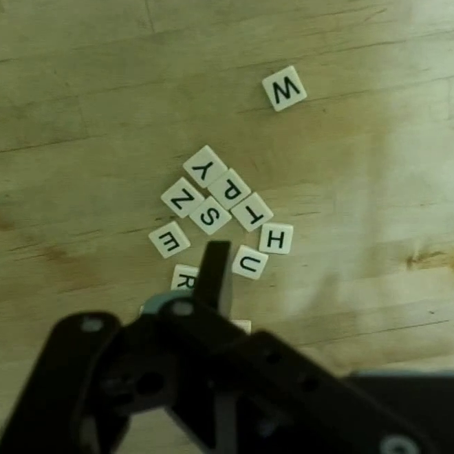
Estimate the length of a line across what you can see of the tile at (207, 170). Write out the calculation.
True size ~ 1.9 cm
Opposite edges: (194, 154), (215, 180)
Size in pixels = sqrt((215 - 194)**2 + (180 - 154)**2) = 33 px
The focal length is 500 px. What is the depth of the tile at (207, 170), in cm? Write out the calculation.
Distance from the camera = focal length * true size / size in pixels = 500 * 1.9 / 33 = 28.8 cm
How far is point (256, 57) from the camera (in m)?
0.27
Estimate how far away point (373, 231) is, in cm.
30.5
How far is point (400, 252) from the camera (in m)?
0.31
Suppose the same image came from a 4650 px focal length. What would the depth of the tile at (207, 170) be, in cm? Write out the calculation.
Distance from the camera = focal length * true size / size in pixels = 4650 * 1.9 / 33 = 267.7 cm
